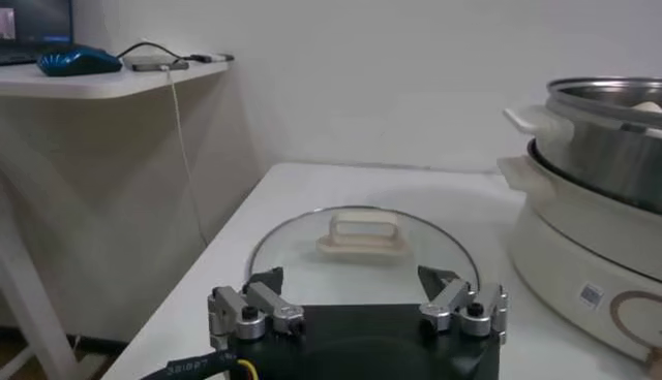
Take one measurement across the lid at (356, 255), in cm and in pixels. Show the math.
Real span: about 28.4 cm
Endpoints: (252, 255), (469, 255)
Apparent span = 469 - 252 = 217 px
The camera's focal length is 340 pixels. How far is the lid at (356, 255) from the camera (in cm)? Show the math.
Distance = focal length * real span / apparent span = 340 * 28.4 / 217 = 44.5 cm
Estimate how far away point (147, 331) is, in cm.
33.4
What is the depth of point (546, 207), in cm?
34.6
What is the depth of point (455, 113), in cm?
66.8
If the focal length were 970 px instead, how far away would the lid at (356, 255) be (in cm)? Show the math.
Distance = focal length * real span / apparent span = 970 * 28.4 / 217 = 126.9 cm
